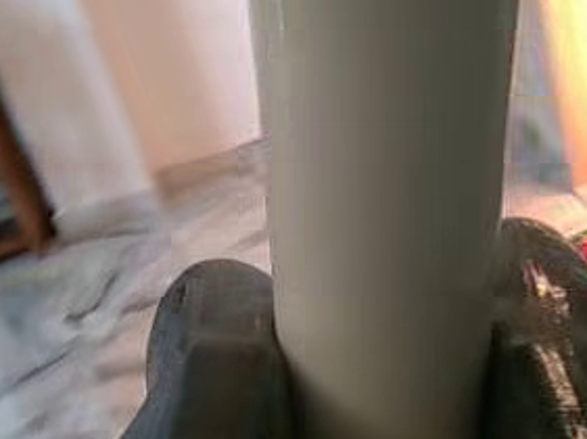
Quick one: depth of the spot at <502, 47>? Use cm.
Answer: 6.6 cm
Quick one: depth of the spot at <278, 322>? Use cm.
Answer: 7.7 cm
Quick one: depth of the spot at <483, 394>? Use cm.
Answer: 7.5 cm
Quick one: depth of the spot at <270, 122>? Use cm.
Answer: 6.9 cm
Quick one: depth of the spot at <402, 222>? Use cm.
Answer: 6.7 cm
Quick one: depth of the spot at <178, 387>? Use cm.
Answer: 6.6 cm
